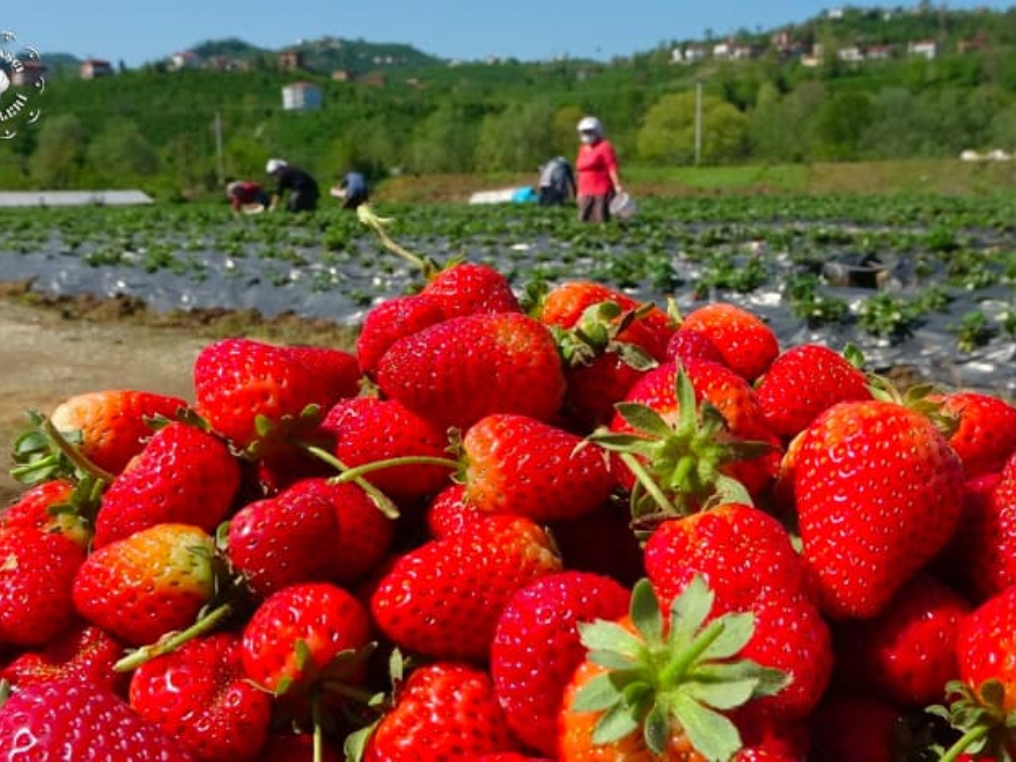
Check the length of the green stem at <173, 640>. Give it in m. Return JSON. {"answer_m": 0.025}
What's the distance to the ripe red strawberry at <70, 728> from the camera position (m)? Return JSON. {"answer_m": 0.266}
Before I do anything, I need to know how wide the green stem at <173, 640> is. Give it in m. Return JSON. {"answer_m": 0.003}
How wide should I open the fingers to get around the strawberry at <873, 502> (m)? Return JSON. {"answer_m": 0.032}
